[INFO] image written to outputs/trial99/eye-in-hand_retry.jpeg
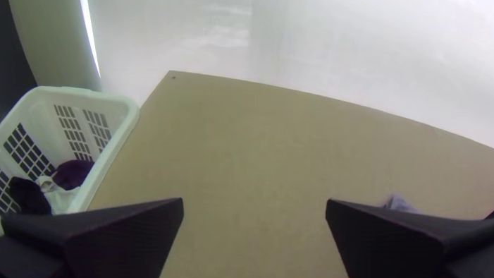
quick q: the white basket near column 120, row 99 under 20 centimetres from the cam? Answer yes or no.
No.
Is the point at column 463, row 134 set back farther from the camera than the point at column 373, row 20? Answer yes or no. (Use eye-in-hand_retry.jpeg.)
Yes.
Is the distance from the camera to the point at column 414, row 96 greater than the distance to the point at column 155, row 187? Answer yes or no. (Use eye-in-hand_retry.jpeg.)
Yes.
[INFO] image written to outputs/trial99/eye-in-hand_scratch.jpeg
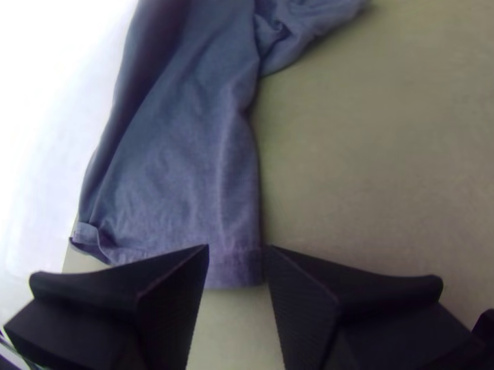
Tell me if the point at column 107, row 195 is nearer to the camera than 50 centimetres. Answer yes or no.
Yes.
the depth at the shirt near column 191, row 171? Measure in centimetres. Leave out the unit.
17.1
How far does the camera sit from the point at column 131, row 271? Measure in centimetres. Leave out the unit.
5.8
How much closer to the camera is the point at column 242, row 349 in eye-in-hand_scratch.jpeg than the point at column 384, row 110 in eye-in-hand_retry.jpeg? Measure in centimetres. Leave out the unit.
47.6
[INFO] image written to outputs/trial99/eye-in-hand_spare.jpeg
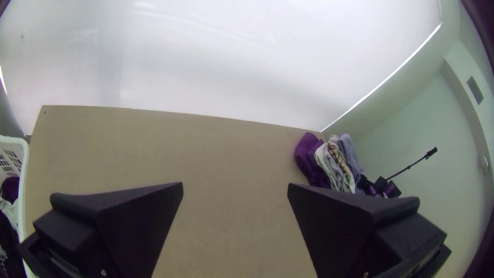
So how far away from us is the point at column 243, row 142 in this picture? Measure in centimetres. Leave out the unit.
57.6
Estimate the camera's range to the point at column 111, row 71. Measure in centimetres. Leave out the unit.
41.3
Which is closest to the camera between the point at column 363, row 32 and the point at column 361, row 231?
point at column 361, row 231
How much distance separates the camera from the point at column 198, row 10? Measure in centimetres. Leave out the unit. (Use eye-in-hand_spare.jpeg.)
34.8
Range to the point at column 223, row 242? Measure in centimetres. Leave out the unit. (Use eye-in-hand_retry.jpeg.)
27.0
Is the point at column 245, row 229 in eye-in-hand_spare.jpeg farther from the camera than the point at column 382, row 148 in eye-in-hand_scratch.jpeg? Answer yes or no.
Yes.
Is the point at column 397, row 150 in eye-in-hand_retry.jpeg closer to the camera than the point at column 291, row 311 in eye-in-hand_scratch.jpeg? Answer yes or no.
No.
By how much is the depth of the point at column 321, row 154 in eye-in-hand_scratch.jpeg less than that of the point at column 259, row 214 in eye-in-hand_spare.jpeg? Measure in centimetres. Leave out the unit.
33.4
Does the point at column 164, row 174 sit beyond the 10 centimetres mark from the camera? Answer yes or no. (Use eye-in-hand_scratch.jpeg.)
Yes.
